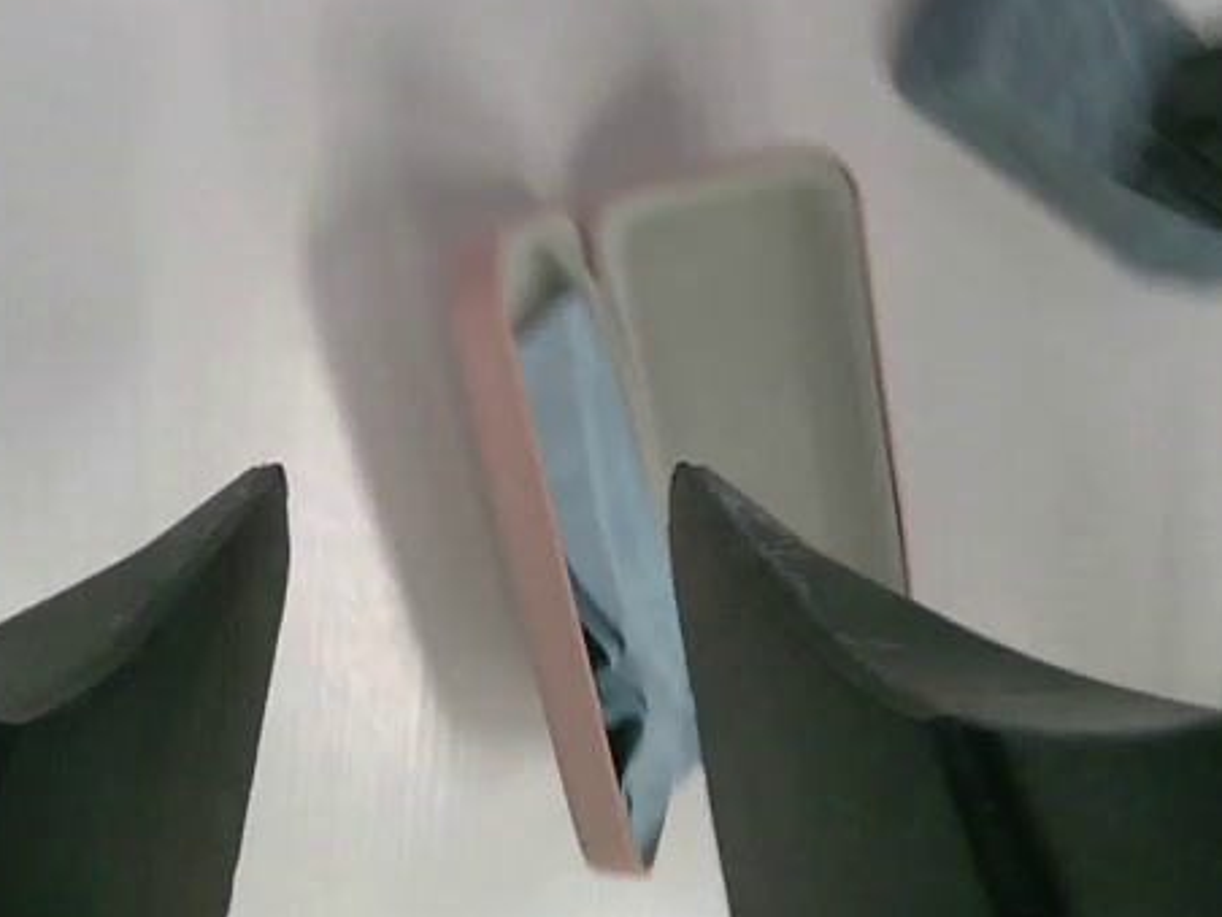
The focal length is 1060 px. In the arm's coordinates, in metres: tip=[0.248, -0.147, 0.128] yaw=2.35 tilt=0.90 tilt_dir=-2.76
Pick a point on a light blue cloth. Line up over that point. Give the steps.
Light blue cloth: pixel (609, 523)
Spot straight below the gripper: (272, 411)
Gap right in the image ≈ 0.079 m
Gap up in the image ≈ -0.031 m
Image right, in the arm's axes = (cos(yaw), sin(yaw)) = (cos(2.35), sin(2.35)) = (-0.703, 0.711)
Image up, in the arm's axes = (-sin(yaw), cos(yaw)) = (-0.711, -0.703)
Move = gap right · image right + gap up · image up = 0.079 · (-0.703, 0.711) + (-0.031) · (-0.711, -0.703) = (-0.033, 0.078) m
Target = tip + move = (0.248, -0.147) + (-0.033, 0.078) = (0.215, -0.069) m
Length of the move = √((-0.033)² + 0.078²) = 0.085 m
Lined up already (within 0.02 m)? 0.085 ≥ 0.02, so no
